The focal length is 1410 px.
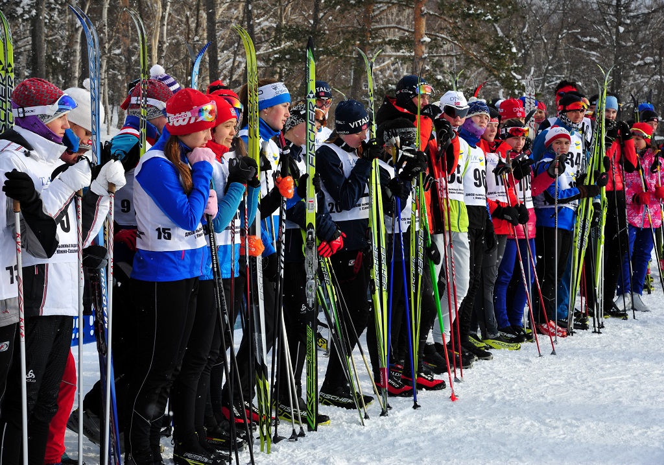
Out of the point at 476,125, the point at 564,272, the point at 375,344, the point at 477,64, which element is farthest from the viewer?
the point at 477,64

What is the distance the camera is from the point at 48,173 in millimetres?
5840

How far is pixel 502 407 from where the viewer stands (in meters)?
8.93

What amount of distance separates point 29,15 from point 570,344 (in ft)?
90.7

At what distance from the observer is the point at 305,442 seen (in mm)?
7668

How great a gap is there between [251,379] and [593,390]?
326 cm

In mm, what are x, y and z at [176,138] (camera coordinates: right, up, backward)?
(-738, 445, -6664)

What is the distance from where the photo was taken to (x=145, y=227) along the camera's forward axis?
255 inches

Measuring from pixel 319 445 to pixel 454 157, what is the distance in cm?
366

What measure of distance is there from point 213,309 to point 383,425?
170 cm

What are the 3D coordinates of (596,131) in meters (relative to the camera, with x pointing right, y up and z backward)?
(2.73, 1.05, -14.55)

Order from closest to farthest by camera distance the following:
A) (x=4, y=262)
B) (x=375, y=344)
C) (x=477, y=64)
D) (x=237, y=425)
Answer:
(x=4, y=262) < (x=237, y=425) < (x=375, y=344) < (x=477, y=64)

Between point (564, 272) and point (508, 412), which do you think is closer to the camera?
point (508, 412)

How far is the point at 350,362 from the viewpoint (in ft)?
33.8

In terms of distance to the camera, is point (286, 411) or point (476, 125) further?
point (476, 125)

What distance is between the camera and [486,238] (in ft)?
38.9

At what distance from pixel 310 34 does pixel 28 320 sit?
88.6 ft

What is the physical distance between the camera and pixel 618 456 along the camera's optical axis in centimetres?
722

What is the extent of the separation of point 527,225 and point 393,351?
11.5ft

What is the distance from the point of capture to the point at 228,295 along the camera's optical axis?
7.39 metres

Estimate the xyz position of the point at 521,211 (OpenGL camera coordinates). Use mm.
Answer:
(1648, 181, -12273)

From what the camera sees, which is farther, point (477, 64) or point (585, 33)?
point (585, 33)

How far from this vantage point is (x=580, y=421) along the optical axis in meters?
8.34
